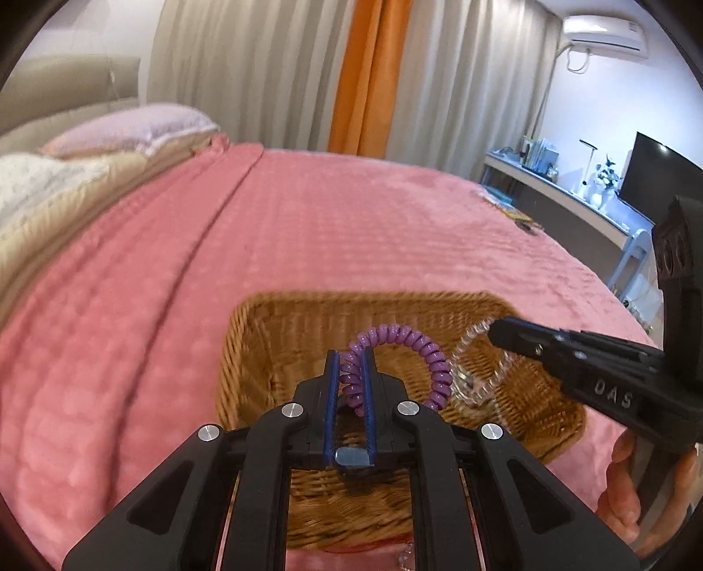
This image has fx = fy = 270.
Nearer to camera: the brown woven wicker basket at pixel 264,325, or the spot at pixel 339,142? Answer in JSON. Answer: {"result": "brown woven wicker basket at pixel 264,325"}
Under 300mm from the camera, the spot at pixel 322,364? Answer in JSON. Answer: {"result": true}
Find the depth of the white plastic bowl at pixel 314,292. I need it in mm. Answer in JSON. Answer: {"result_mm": null}
